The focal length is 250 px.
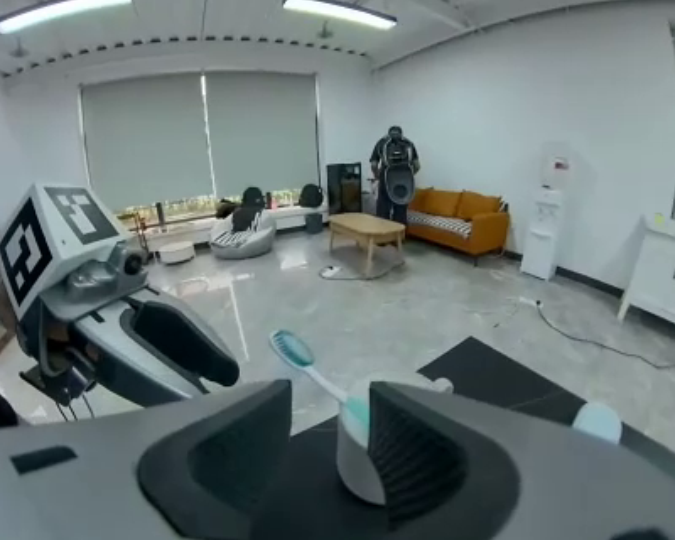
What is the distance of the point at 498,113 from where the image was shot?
89.69 inches

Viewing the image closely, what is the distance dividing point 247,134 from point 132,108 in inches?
66.78

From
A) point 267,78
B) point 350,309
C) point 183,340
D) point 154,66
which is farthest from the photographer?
point 267,78

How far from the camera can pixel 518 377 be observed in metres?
0.29

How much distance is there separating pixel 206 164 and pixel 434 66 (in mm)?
3458

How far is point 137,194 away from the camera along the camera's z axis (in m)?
2.96

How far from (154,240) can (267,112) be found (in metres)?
2.47

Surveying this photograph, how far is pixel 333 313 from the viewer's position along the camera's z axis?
1824 millimetres

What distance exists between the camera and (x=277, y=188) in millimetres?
3877

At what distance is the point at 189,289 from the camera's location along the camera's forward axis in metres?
2.22

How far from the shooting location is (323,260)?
9.090ft

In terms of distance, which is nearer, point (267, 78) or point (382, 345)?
point (382, 345)

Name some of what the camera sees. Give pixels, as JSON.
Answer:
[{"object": "cup", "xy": [358, 458]}]

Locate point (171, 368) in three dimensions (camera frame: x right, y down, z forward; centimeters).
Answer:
(-10.0, 6.1, 13.3)

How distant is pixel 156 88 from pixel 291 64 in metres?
1.96

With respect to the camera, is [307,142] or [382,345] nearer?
[382,345]

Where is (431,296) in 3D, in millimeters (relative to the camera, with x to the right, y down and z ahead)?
(743, 210, 1962)

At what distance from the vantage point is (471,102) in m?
2.48
